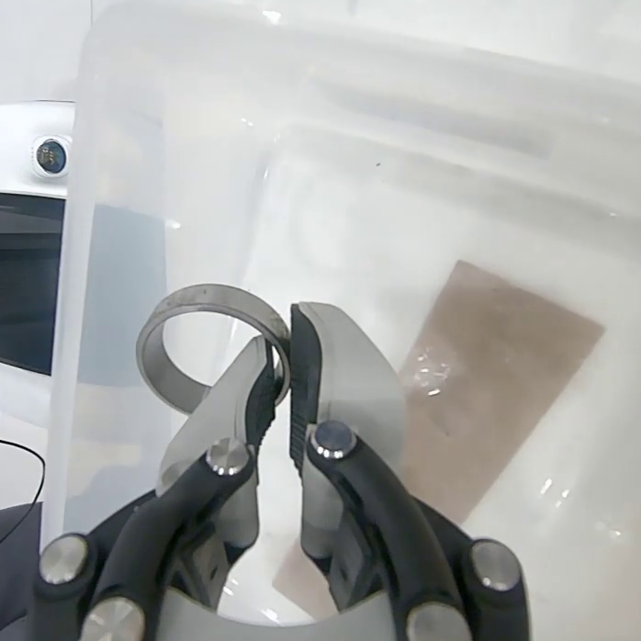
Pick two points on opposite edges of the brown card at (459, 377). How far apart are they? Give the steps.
Actual size ~ 6.0 cm
Endpoints: (413, 346), (534, 427)
Size in the image = sqrt((534 - 413)**2 + (427 - 346)**2) = 146 px
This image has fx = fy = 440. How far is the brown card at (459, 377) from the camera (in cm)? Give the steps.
Distance = focal length * actual size / size in the image = 440 * 6.0 / 146 = 18.1 cm
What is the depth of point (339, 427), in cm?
9.1
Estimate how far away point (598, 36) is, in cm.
14.4
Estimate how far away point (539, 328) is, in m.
0.175
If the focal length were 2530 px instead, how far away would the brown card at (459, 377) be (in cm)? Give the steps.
Distance = focal length * actual size / size in the image = 2530 * 6.0 / 146 = 104.0 cm
